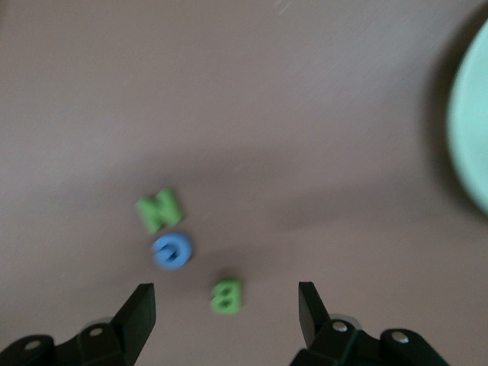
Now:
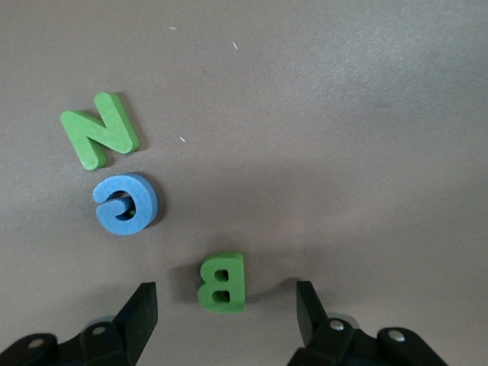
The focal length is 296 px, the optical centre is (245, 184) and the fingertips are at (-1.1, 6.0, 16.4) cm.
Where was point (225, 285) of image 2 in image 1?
[227, 298]
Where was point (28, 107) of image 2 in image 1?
[113, 200]
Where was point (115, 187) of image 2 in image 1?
[166, 242]
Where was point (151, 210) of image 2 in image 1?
[187, 256]
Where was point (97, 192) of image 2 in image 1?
[155, 245]
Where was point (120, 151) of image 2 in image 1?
[170, 222]
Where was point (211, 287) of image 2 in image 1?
[218, 299]
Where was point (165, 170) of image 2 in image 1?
[197, 232]
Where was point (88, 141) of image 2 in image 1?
[151, 217]
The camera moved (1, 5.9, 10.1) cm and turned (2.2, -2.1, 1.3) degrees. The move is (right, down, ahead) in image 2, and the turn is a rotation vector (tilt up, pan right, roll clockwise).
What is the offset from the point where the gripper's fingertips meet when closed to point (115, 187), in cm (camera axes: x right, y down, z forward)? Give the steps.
Same point in image 1: (166, 242)
Lens distortion: small
With the camera's turn undone = (166, 242) rotated by (-2.2, 2.1, -1.3) degrees = (178, 255)
Disparity in y = 255 - 187 = 68 px
Pixels from centre = 255 - 184 = 71 px
Depth = (focal length * move down - pixels from centre * move ahead) / disparity = (296 * 5.9 - 71 * 10.1) / 68 = (1746.4 - 717.1) / 68 = 1029.3 / 68 = 15.1 cm
Right of the camera = (x - centre x) * depth / focal length = (115 - 245) * 15.1 / 296 = -6.6 cm
Down from the camera = (y - centre y) * depth / focal length = (187 - 184) * 15.1 / 296 = 0.2 cm
Offset = (right, down, depth) - fingertips = (-6.6, 0.2, 15.1) - (-1.1, 6.0, 16.4) = (-5.5, -5.8, -1.3) cm
Would the fingertips close on that exact spot? no
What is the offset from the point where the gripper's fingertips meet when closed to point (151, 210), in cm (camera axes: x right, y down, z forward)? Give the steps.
Same point in image 1: (187, 256)
Lens distortion: small
With the camera's turn undone = (187, 256) rotated by (-2.2, 2.1, -1.3) degrees = (199, 269)
Disparity in y = 269 - 210 = 59 px
Pixels from centre = 269 - 184 = 85 px
Depth = (focal length * move down - pixels from centre * move ahead) / disparity = (296 * 5.9 - 85 * 10.1) / 59 = (1746.4 - 858.5) / 59 = 887.9 / 59 = 15.0 cm
Right of the camera = (x - centre x) * depth / focal length = (151 - 245) * 15.0 / 296 = -4.8 cm
Down from the camera = (y - centre y) * depth / focal length = (210 - 184) * 15.0 / 296 = 1.3 cm
Offset = (right, down, depth) - fingertips = (-4.8, 1.3, 15.0) - (-1.1, 6.0, 16.4) = (-3.7, -4.7, -1.4) cm
Would the fingertips close on that exact spot? no
